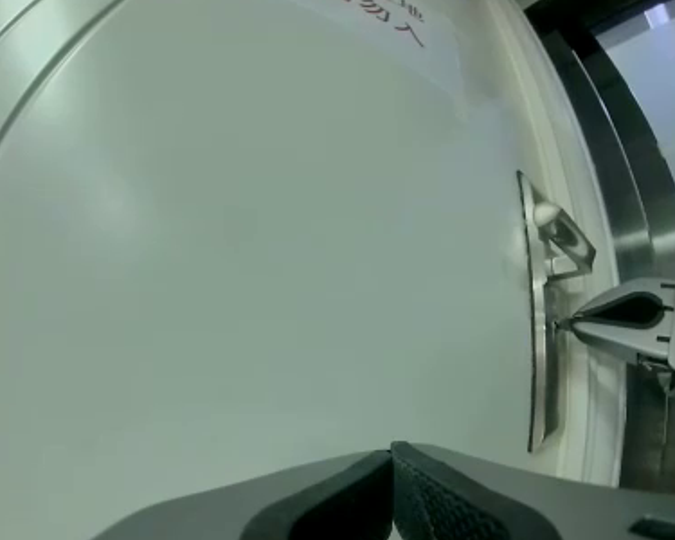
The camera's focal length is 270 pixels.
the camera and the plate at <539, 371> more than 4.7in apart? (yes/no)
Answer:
yes
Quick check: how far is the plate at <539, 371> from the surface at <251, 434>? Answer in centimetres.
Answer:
~27.2cm
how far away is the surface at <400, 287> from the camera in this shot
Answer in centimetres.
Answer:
~17.3cm
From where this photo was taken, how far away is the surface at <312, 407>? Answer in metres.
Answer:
~0.129m
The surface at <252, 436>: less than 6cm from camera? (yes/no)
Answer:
no
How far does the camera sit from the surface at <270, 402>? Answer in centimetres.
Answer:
~12.2cm
